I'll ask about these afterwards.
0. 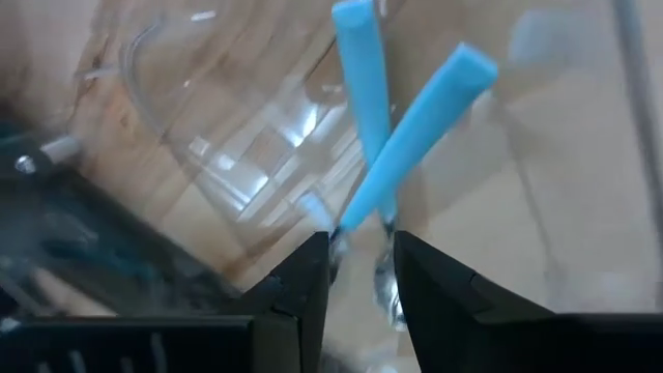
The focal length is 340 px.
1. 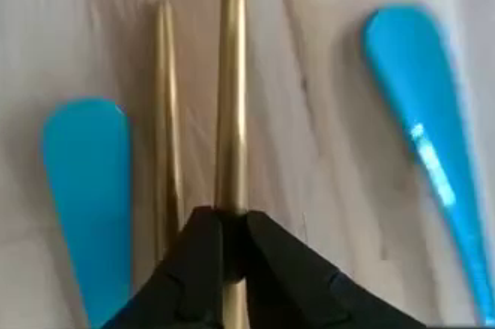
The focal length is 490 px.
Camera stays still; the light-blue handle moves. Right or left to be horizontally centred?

right

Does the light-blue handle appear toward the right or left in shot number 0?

right

